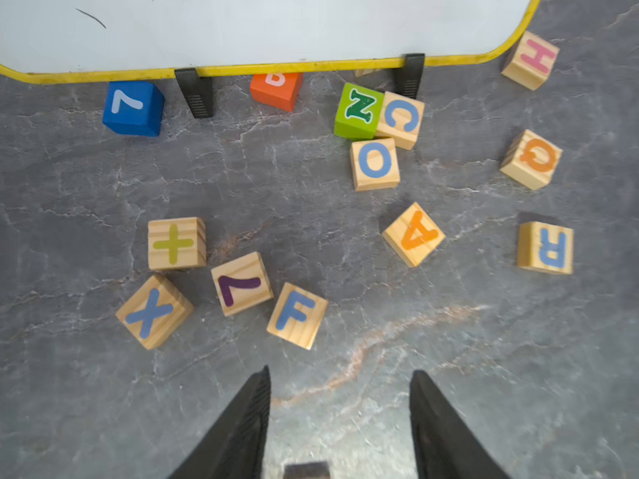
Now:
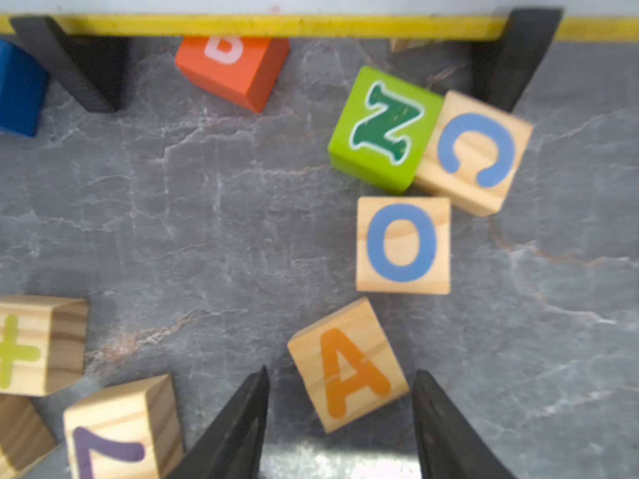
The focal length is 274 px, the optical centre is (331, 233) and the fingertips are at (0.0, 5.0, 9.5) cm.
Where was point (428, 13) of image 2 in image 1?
[372, 58]
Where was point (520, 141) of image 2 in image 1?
[420, 110]
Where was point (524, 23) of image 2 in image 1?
[411, 59]
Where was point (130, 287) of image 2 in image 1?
[229, 211]
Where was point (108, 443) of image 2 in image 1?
[239, 280]
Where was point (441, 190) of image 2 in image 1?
[389, 136]
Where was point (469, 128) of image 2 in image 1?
[397, 106]
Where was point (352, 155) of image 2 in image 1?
[347, 122]
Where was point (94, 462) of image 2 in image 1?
[232, 292]
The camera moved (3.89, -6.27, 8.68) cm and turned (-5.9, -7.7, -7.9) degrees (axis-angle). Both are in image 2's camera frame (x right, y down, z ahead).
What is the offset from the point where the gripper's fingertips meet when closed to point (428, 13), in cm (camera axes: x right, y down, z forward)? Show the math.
Match in image 1: (372, 58)
Lens distortion: small, but non-square pixels can throw off triangulation
Depth by eye ≈ 8.3 cm
Right of the camera ≈ 2.9 cm
Down from the camera ≈ -6.2 cm
Offset = (right, down, depth) − fingertips = (2.9, -6.2, 8.3) − (0.0, 5.0, 9.5) = (2.9, -11.2, -1.2) cm
Between the fingers? no
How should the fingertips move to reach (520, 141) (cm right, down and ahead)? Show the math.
Match in image 1: (420, 110)
Lens distortion: small, but non-square pixels can throw off triangulation
Depth by eye ≈ 8.9 cm
Right of the camera ≈ 6.1 cm
Down from the camera ≈ -2.8 cm
Offset = (right, down, depth) − fingertips = (6.1, -2.8, 8.9) − (0.0, 5.0, 9.5) = (6.1, -7.8, -0.6) cm
Between the fingers? no
